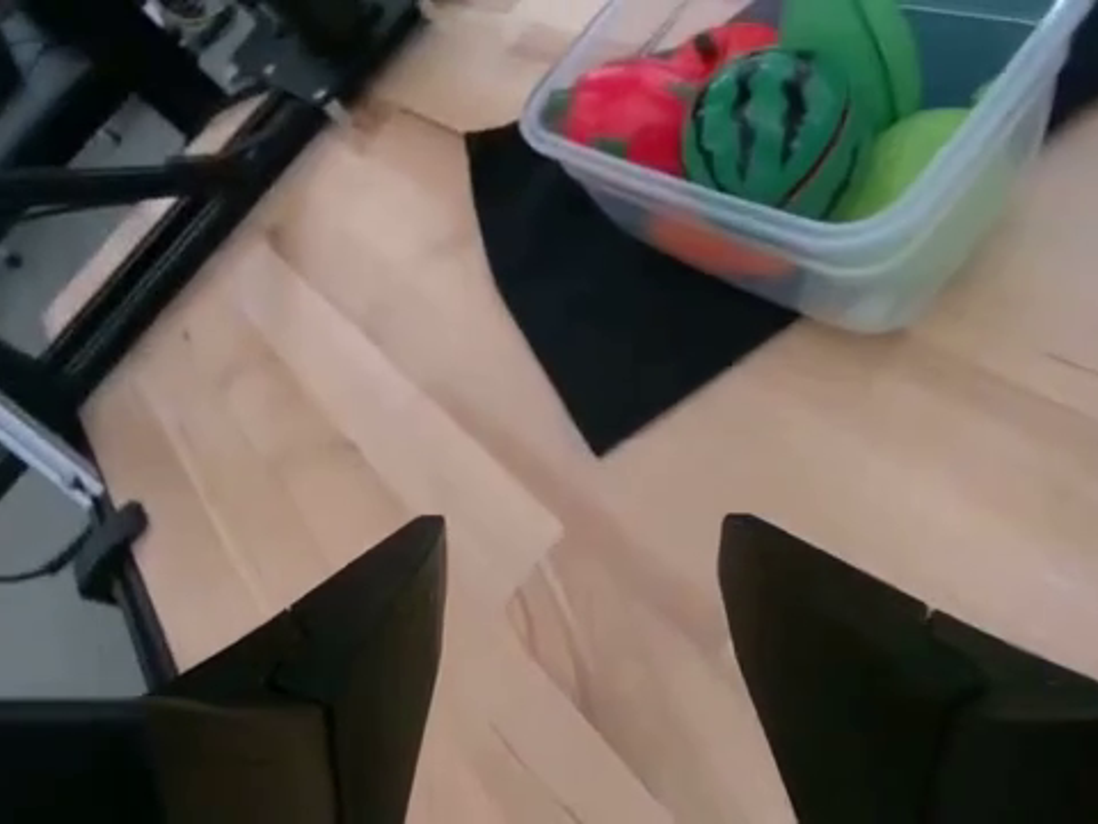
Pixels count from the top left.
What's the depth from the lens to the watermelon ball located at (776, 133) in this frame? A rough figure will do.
9 in
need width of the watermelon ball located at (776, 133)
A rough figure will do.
2 in
